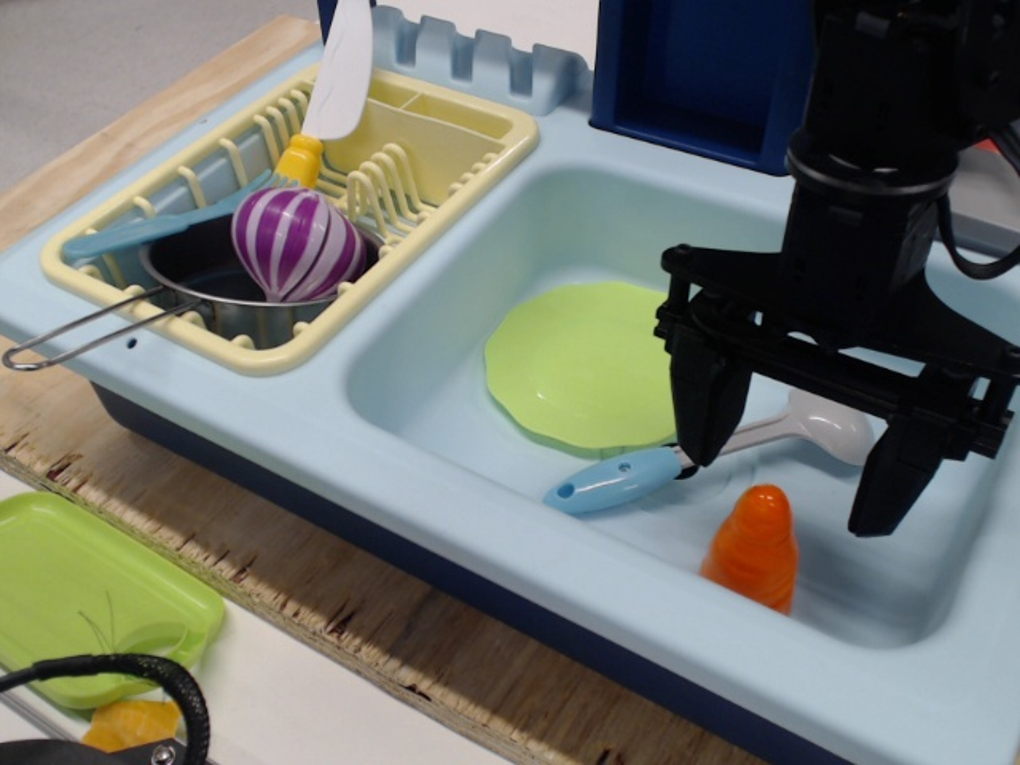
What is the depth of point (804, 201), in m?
0.242
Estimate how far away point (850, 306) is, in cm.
24.9
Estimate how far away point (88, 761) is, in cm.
26.6
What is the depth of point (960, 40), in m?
0.200
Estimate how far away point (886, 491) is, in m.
0.268
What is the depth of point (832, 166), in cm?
22.8
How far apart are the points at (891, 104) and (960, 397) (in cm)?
8.1
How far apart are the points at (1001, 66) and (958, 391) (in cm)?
8.3
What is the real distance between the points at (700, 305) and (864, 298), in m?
0.051
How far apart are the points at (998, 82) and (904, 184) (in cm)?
2.8
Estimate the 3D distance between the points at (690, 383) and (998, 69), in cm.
11.7
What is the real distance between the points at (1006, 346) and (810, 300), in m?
0.050
